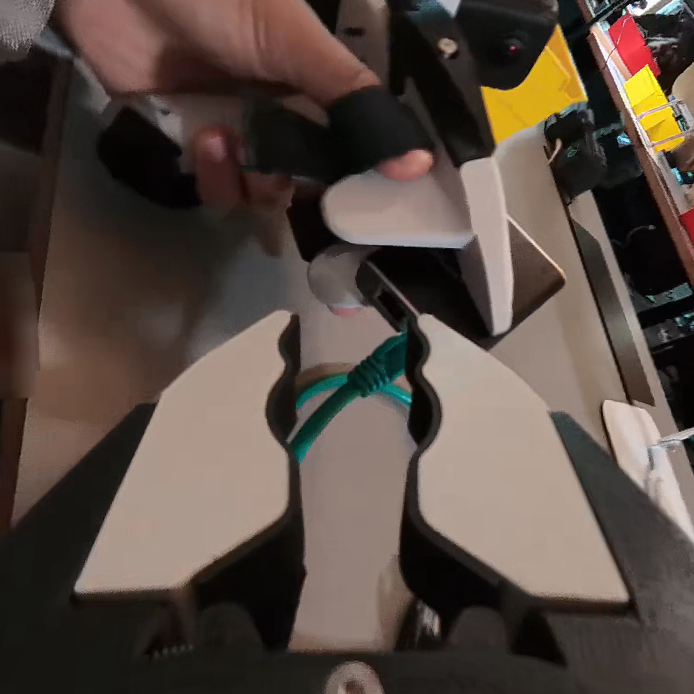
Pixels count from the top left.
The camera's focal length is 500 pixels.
- the spot at pixel [330, 96] depth value (centimeters): 15.7
- the spot at pixel [179, 584] distance from viewpoint (centimeters): 6.4
- distance camera to the spot at pixel [71, 537] (centimeters): 7.0
- camera range to the spot at pixel [615, 22] (centimeters): 236.5
- distance camera to the spot at pixel [83, 285] (centimeters): 17.5
- estimated 3D distance, the spot at pixel [71, 537] to the spot at pixel [330, 96] (centimeters): 14.0
